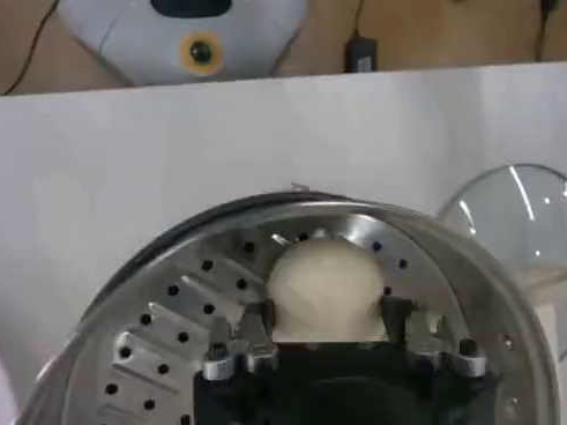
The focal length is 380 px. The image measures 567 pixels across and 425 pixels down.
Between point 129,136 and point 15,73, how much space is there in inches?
31.83

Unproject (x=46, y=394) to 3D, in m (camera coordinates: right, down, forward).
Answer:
(-0.095, 0.073, 0.156)

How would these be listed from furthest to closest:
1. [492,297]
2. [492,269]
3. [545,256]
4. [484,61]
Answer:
[484,61]
[545,256]
[492,297]
[492,269]

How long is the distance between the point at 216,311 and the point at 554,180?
1.573ft

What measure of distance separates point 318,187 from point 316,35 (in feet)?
2.897

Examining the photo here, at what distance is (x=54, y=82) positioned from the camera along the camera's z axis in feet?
3.158

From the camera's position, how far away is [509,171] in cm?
45.8

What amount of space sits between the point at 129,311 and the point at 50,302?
18.3cm

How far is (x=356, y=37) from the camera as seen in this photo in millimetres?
1114

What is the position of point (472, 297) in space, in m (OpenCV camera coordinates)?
(0.132, 0.059, 0.251)

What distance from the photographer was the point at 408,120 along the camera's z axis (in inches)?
16.79

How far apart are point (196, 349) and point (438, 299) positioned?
173 millimetres

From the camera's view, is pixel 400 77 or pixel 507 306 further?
pixel 400 77

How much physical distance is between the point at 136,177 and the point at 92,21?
2.013ft

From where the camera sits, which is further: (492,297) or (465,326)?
(465,326)

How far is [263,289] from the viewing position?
0.799 ft

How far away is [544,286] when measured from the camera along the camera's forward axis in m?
0.393

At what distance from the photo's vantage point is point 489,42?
125.8 centimetres

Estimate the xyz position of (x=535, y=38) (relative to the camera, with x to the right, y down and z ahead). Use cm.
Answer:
(91.7, -63.3, 129.9)

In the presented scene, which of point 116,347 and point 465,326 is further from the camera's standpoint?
point 465,326

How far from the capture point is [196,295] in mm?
235

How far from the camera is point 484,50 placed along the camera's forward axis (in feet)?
4.125

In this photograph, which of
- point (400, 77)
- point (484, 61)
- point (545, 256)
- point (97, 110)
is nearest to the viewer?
point (97, 110)
